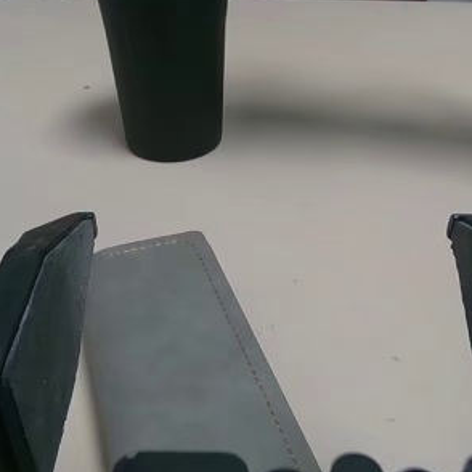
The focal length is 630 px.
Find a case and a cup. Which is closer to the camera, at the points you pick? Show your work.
Case: pixel (188, 357), depth ~ 21.1 cm
Cup: pixel (164, 45), depth ~ 33.3 cm
Compare the depths: 21.1 < 33.3
Closer to the camera: case
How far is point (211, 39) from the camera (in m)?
0.345
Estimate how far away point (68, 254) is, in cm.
10.9
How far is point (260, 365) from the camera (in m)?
0.212
